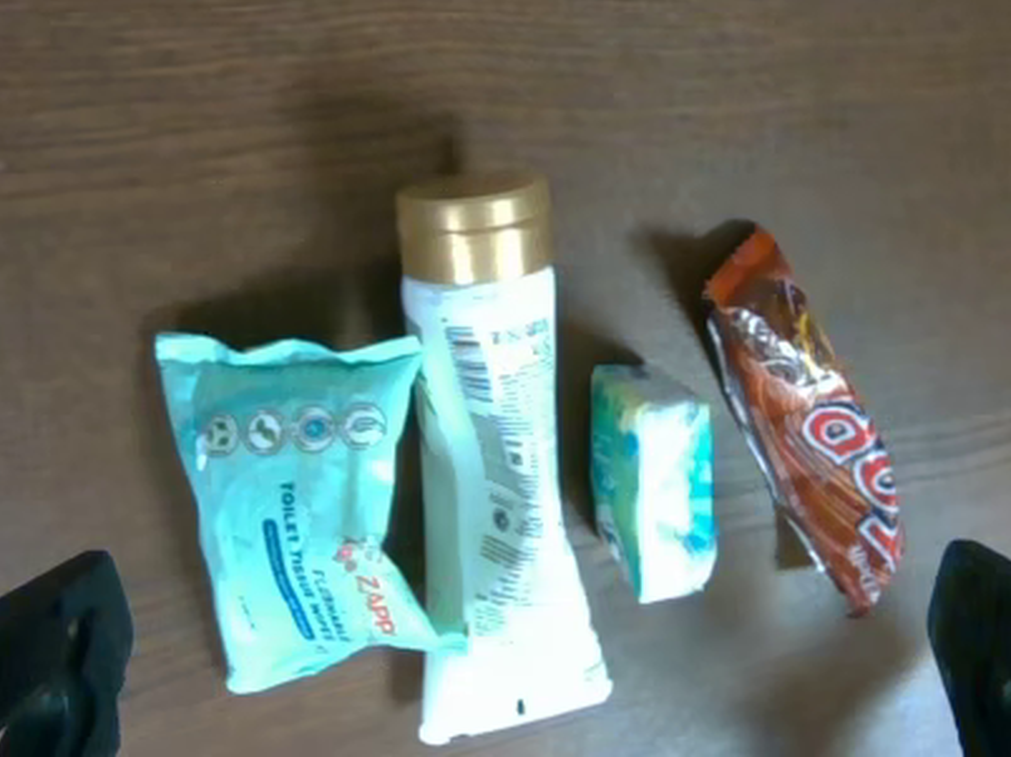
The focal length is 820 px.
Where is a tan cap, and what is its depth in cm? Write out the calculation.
Position in the image: (474, 217)
Edge pixels: (399, 237), (549, 219)
Apparent size = √((549 - 399)² + (237 - 219)²) = 151 px
True size ≈ 4.7 cm
Depth = focal length × true size / apparent size = 820 × 4.7 / 151 = 25.5 cm
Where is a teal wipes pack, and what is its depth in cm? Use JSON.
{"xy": [290, 408], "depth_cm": 25.4}
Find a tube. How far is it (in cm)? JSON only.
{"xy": [524, 677], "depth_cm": 30.4}
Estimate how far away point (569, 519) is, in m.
0.328
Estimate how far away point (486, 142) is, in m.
0.292
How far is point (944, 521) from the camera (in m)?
0.391
